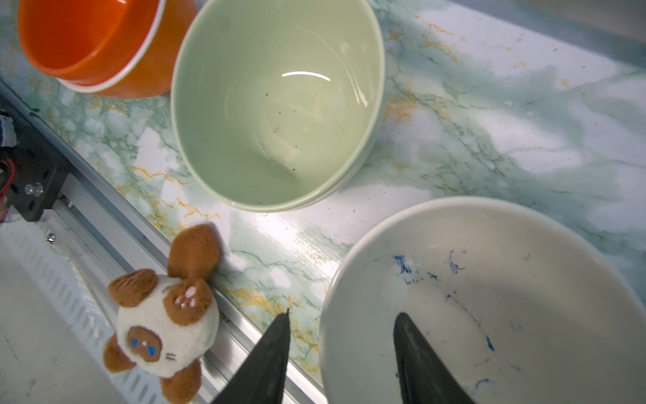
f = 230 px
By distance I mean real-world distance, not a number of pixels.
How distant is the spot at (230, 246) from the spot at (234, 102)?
102 millimeters
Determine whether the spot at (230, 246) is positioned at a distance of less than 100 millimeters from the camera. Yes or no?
No
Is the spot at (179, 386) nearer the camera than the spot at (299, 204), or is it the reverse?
The spot at (299, 204)
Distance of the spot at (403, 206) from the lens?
153 millimeters
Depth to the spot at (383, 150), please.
157 millimeters
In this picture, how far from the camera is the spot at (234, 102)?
146 millimeters
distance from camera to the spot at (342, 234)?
160 millimeters
